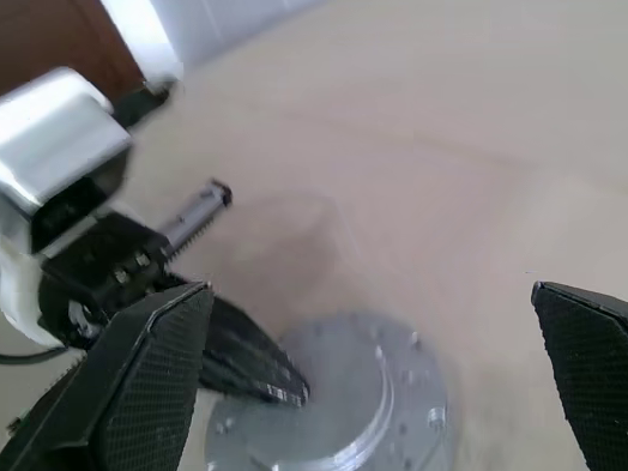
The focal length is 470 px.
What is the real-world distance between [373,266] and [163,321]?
18.7 centimetres

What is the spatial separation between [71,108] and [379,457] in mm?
150

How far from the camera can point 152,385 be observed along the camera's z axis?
7.0 centimetres

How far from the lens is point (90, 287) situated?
0.149 meters

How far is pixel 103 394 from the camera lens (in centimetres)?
6.0

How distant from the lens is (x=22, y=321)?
17.7 cm

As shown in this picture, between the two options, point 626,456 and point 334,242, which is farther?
point 334,242

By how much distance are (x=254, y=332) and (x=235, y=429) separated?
3.9 cm

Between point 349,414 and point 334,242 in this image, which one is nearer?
point 349,414

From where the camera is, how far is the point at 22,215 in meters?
0.141

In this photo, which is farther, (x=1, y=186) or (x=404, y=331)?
(x=404, y=331)

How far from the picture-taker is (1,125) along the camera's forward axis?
0.135 metres

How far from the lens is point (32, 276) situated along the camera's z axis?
0.164 metres

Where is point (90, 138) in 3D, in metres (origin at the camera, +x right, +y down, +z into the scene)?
(-0.069, -0.030, 0.149)

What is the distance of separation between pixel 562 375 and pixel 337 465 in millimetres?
94

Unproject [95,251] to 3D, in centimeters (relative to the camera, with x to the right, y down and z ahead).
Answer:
(-7.3, 0.5, 15.9)

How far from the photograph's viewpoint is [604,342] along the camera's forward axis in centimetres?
7.3
